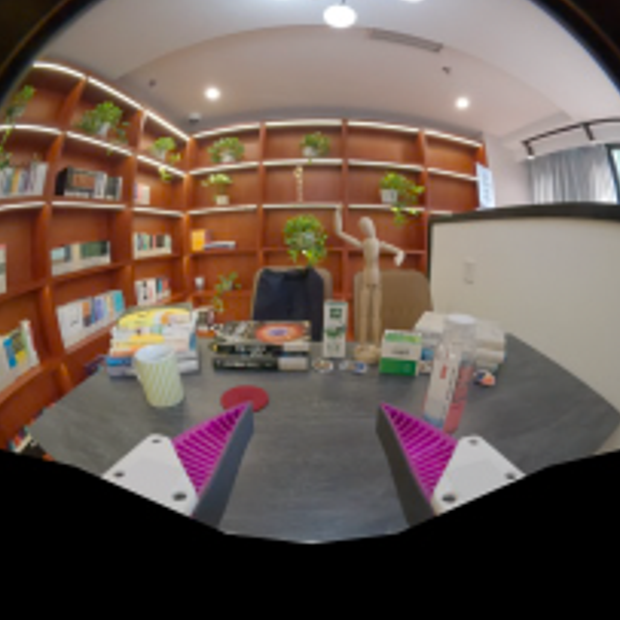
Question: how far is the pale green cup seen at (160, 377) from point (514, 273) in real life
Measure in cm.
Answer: 100.5 cm

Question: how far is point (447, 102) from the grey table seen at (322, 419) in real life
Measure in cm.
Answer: 262.1 cm

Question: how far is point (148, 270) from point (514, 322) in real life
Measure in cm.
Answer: 266.6 cm

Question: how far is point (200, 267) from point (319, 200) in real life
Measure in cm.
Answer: 145.2 cm

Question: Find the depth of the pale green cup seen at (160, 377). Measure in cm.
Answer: 39.0 cm

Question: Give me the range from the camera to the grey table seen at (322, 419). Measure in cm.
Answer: 40.4 cm

